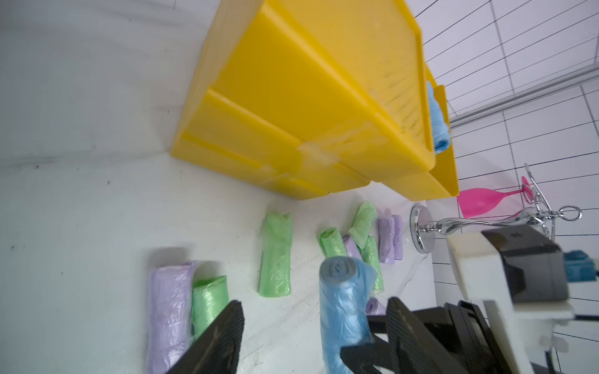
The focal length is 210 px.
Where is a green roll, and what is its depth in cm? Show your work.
Location: (277, 232)
Edges: (262, 254), (290, 255)
Apparent size = √((290 − 262)² + (255 − 254)²) = 28 px
Physical size ≈ 3.8 cm
Distance from the camera = focal length × physical size / apparent size = 210 × 3.8 / 28 = 28.5 cm
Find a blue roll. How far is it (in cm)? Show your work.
Location: (348, 277)
Edges: (320, 315), (366, 315)
Apparent size = 366 − 320 = 46 px
Physical size ≈ 3.5 cm
Distance from the camera = focal length × physical size / apparent size = 210 × 3.5 / 46 = 16.0 cm
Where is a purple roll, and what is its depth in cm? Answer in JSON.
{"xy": [169, 308], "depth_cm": 20.4}
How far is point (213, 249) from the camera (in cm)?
26.5
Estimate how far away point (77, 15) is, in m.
0.215
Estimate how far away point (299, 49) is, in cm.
10.8
